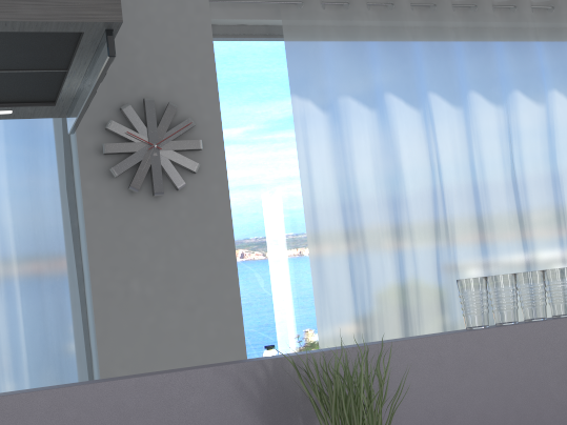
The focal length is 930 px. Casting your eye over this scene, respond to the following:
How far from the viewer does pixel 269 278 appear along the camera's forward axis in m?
5.25

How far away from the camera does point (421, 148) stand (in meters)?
5.40

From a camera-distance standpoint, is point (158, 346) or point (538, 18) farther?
point (538, 18)

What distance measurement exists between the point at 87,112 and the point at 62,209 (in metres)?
0.51

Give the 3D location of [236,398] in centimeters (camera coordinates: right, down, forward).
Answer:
(-10, 38, 190)

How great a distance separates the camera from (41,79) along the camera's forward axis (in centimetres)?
242

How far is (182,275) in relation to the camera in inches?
190

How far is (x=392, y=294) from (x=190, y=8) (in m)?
1.90

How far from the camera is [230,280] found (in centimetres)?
489

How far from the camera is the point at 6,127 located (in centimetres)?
475

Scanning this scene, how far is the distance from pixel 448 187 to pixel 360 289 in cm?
85

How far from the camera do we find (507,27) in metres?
5.76

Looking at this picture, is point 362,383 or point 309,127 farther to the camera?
point 309,127

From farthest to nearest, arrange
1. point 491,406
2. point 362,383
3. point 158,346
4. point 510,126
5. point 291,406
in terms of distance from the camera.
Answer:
point 510,126, point 158,346, point 491,406, point 291,406, point 362,383

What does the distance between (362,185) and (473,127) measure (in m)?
0.84

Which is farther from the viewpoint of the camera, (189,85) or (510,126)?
(510,126)

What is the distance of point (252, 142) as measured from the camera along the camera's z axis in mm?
5323

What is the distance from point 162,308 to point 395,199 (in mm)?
1487

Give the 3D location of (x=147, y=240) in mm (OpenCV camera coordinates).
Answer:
(-683, 143, 4781)

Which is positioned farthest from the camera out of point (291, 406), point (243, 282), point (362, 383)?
point (243, 282)

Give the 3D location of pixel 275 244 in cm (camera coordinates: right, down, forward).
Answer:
(-5, 18, 529)

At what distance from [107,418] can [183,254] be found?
3.03 m

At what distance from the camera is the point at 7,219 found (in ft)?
15.4
